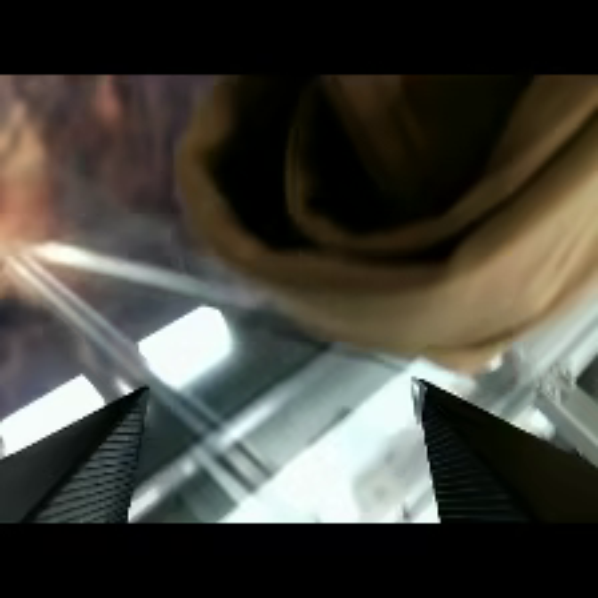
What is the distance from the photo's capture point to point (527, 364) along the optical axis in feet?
1.455

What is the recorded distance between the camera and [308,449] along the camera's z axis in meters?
0.323

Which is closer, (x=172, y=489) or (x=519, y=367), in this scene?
(x=172, y=489)

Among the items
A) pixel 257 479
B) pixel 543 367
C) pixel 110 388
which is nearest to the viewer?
pixel 110 388

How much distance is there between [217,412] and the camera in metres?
0.268

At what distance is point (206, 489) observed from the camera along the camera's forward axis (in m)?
0.281

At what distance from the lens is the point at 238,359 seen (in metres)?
0.264

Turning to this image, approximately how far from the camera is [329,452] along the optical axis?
33.7 cm

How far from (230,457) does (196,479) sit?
1.9 cm

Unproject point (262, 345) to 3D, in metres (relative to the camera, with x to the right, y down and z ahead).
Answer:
(-0.007, 0.015, 0.271)

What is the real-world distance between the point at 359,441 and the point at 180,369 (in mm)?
145

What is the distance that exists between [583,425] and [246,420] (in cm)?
24.0

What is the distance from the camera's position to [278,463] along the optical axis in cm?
31.0

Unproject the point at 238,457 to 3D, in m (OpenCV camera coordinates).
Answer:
(-0.018, 0.067, 0.288)

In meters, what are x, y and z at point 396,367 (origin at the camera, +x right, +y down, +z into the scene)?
(0.064, 0.031, 0.347)

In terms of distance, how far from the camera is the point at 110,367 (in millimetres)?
222

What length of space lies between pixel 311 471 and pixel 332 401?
4.0 cm

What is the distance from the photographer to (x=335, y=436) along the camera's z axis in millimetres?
335

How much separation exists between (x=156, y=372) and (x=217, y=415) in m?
0.043

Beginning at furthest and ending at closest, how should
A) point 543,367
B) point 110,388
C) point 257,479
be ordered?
point 543,367 → point 257,479 → point 110,388

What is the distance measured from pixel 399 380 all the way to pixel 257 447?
103 millimetres

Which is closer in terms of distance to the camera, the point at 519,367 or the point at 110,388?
the point at 110,388
